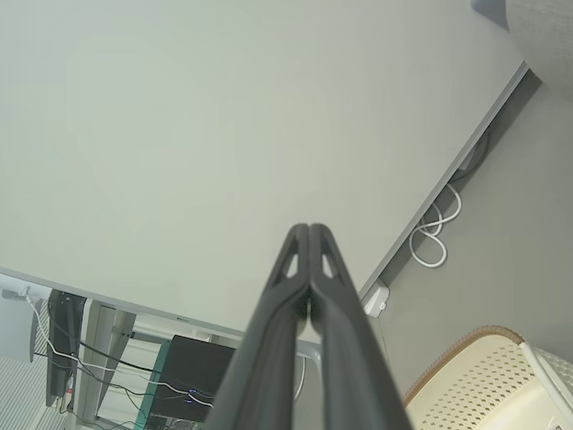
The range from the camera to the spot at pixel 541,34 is 276mm.
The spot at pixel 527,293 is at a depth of 538mm.
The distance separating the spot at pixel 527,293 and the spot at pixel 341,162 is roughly 422mm.
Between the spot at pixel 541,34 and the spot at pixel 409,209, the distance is 528mm.
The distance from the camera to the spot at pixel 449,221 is 784mm.
